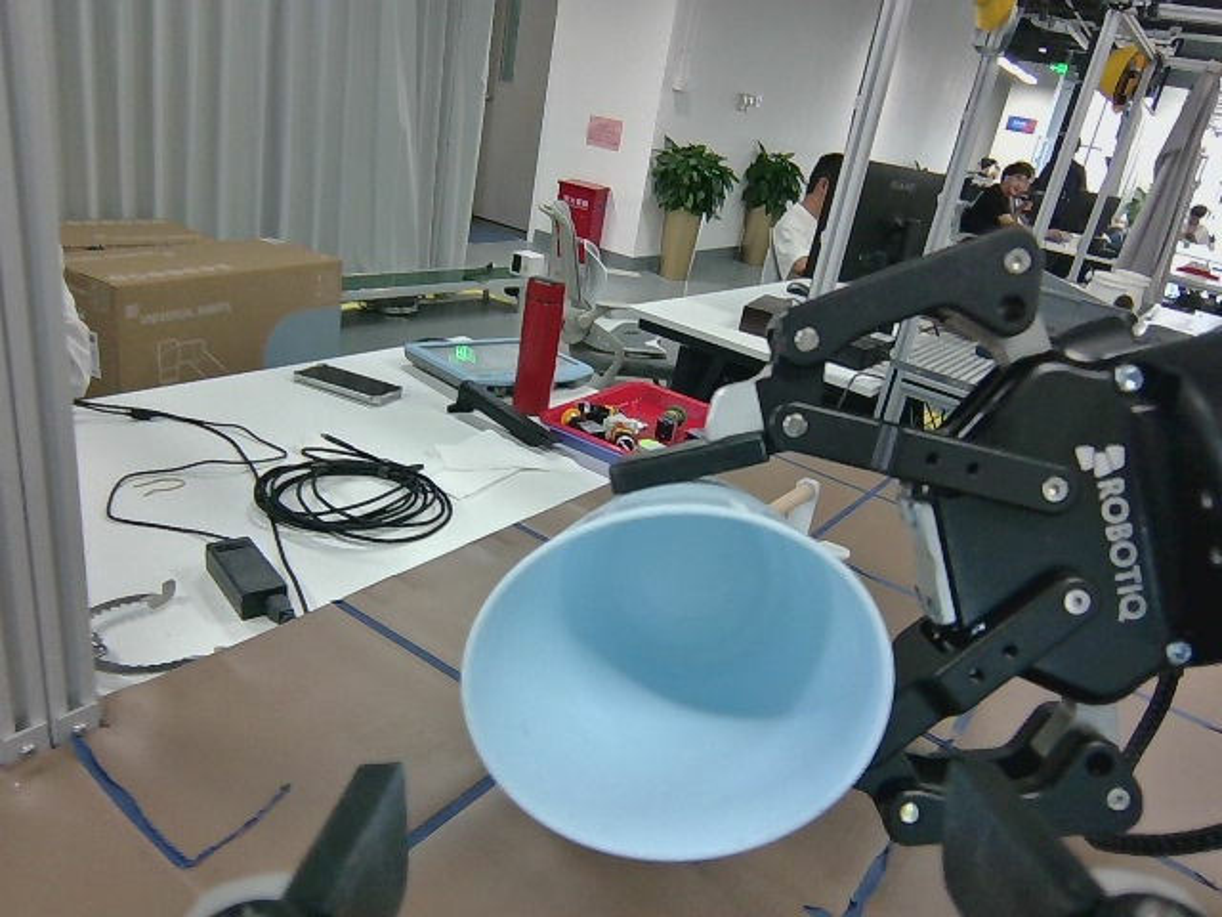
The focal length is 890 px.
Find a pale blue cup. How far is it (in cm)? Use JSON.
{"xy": [680, 669], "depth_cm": 24.8}
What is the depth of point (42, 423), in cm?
48.5
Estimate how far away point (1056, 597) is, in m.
0.211
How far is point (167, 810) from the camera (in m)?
0.538
